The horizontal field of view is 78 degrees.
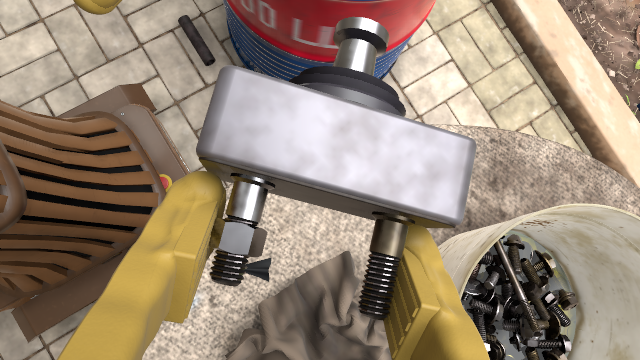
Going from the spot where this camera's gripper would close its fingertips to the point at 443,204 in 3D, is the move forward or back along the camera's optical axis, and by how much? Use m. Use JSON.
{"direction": "back", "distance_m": 0.023}

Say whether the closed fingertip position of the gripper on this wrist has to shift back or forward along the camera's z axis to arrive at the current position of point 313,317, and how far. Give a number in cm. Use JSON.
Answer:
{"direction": "forward", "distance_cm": 15.9}

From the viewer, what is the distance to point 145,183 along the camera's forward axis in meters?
0.918

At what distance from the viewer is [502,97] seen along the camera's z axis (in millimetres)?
1321

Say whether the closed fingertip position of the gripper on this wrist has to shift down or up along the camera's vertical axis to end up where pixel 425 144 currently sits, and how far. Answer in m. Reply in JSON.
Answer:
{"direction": "up", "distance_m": 0.029}

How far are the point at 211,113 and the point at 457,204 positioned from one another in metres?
0.072

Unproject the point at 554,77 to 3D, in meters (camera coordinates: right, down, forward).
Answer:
(0.767, -0.335, 1.299)

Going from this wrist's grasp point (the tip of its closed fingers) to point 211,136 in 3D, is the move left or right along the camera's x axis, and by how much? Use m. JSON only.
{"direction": "left", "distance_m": 0.022}

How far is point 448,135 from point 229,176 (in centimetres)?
6.8

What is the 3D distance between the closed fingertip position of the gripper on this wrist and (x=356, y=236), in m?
0.178

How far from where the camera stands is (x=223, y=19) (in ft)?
4.106

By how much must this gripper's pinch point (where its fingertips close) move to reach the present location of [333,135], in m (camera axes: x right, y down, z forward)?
(0.010, -0.031, -0.026)

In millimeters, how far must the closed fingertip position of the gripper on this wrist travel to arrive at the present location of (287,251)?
171

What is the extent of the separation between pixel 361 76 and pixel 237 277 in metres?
0.068

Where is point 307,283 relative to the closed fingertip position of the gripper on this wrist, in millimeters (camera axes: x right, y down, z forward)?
(-3, 58, 161)

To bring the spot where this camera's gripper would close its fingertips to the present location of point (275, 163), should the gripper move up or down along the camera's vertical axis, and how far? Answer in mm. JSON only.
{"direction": "up", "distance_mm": 24}

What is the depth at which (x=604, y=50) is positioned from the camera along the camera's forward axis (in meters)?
1.354

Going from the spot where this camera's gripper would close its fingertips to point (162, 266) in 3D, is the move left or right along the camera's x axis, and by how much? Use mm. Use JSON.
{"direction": "left", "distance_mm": 29}

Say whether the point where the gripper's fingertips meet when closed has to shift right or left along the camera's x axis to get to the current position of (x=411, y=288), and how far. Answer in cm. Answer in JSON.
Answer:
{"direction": "right", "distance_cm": 3.1}

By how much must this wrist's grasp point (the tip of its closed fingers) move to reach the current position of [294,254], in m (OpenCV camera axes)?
(-0.013, 0.037, 0.166)
